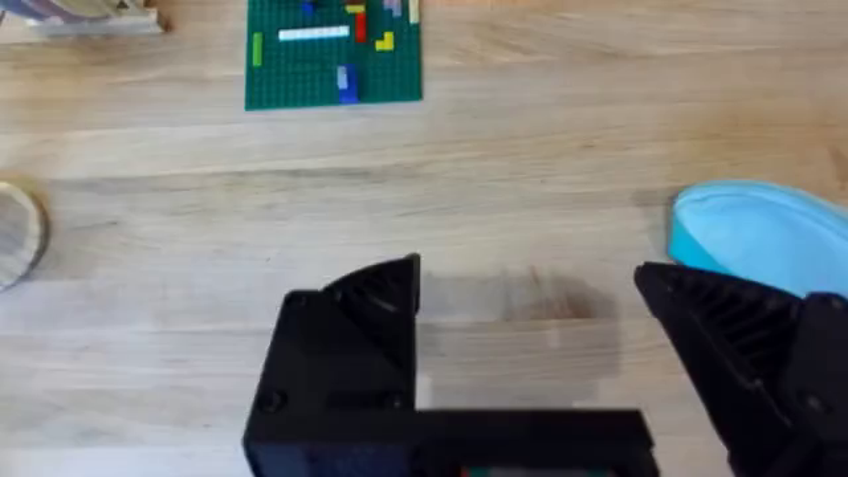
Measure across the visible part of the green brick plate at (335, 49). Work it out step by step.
Actual size ≈ 16.7 cm
Edges: (245, 55), (422, 55)
Size in the image = 422 - 245 = 177 px
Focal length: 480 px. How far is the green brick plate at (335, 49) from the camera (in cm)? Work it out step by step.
Distance from the camera = focal length * actual size / size in the image = 480 * 16.7 / 177 = 45.3 cm
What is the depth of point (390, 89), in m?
0.43
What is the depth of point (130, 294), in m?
0.41
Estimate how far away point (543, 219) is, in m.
0.41
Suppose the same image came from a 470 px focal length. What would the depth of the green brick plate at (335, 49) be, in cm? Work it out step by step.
Distance from the camera = focal length * actual size / size in the image = 470 * 16.7 / 177 = 44.3 cm
